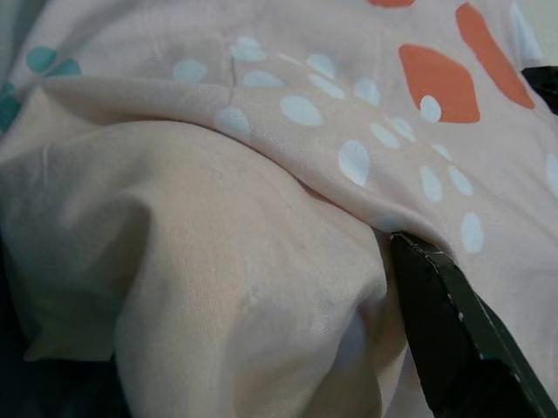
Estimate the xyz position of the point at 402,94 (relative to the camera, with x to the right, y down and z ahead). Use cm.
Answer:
(4.8, -4.5, 14.0)

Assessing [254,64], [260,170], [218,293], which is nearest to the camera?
[218,293]

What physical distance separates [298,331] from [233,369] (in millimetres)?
15

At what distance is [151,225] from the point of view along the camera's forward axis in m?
0.062

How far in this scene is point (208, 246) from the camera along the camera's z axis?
0.061m

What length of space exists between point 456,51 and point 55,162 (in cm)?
17.1

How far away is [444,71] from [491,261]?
0.087 meters

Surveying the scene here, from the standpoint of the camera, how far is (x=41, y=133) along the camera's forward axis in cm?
8.9

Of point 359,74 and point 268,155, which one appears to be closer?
point 268,155

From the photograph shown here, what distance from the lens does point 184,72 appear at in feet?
0.364

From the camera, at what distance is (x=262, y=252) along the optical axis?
0.215 ft

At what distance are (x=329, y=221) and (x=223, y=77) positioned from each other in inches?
2.24

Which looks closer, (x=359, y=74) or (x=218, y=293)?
(x=218, y=293)

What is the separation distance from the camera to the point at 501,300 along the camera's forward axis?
0.361 ft

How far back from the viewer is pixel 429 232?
98mm

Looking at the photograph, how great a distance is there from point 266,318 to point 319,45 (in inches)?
4.38

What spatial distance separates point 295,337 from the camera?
6.8 cm

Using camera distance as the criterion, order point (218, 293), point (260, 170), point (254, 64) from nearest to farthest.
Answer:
point (218, 293) → point (260, 170) → point (254, 64)

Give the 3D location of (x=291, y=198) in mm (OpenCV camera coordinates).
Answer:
(2, -2, 85)

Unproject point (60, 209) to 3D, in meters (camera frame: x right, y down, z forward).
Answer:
(-0.046, 0.000, 0.074)

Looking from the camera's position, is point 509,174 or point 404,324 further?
point 509,174

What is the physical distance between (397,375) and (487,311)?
37 mm

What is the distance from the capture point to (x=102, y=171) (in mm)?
74
